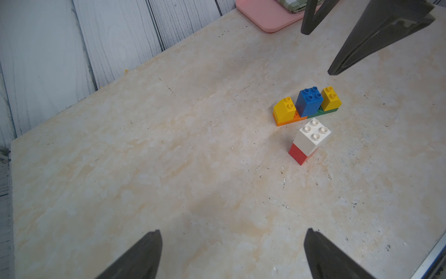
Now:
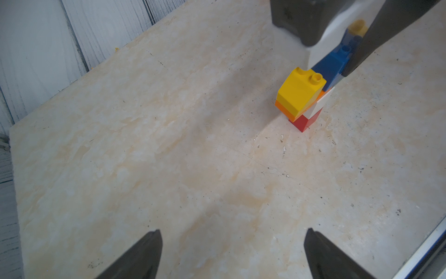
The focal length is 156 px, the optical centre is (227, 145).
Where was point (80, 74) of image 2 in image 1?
[89, 93]
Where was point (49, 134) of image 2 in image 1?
[53, 150]
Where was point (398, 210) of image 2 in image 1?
[388, 246]
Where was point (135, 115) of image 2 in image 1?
[142, 137]
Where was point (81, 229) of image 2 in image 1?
[81, 252]
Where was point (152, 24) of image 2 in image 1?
[162, 50]
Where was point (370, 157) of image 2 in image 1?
[362, 193]
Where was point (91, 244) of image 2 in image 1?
[90, 269]
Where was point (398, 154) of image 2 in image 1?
[386, 192]
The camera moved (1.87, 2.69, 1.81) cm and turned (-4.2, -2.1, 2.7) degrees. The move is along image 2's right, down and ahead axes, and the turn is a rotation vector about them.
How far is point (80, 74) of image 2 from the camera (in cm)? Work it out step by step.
Match in image 1: (89, 93)
Lens distortion: small, but non-square pixels can throw off triangulation
Depth by eye ~ 42.2 cm
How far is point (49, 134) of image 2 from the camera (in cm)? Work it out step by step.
Match in image 1: (53, 150)
Lens distortion: small
With the camera's turn undone = (53, 150) rotated by (4.2, 2.1, -2.7) degrees = (66, 146)
Shift in x = 66 - 49 = 17 px
Pixels from centre = 66 - 227 = -161 px
Depth = (focal length * move right - pixels from centre * move ahead) / shift = (156 * 1.87 - (-161) * 1.81) / 17 = (291.72 - (-291.41)) / 17 = 583.13 / 17 = 34.3 cm
